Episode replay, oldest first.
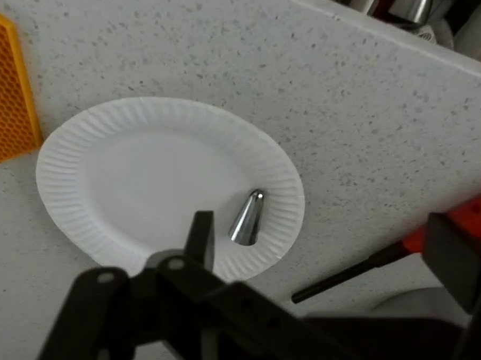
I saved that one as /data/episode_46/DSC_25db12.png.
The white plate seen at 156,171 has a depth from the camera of 12.9 inches.
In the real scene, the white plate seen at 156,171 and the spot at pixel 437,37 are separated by 10.7 inches, point to point.
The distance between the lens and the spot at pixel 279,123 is 11.5 inches.
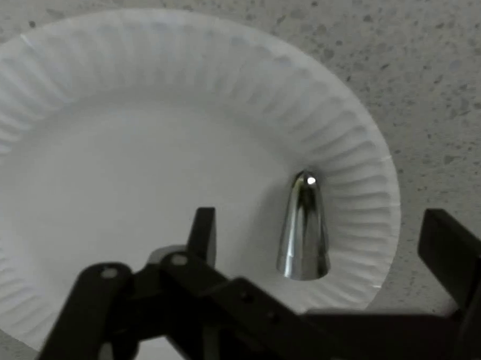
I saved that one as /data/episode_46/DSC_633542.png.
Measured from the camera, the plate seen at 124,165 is 7.1 inches away.
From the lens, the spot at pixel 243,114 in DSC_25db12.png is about 11.4 inches away.
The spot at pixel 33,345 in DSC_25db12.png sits 22.6 inches from the camera.
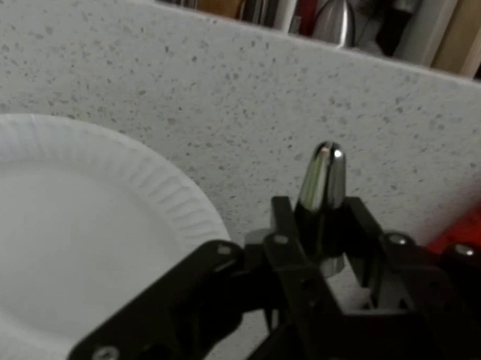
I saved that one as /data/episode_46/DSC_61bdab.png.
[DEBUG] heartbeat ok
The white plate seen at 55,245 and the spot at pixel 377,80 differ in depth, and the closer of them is the spot at pixel 377,80.
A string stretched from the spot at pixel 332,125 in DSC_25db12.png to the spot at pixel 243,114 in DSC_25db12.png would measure 2.6 inches.
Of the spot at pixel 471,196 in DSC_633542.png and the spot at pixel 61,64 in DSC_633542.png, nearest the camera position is the spot at pixel 61,64 in DSC_633542.png.
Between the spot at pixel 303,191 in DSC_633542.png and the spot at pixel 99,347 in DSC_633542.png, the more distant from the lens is the spot at pixel 303,191 in DSC_633542.png.
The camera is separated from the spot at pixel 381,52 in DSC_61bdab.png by 13.7 inches.
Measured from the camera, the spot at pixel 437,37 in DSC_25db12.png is 13.6 inches away.
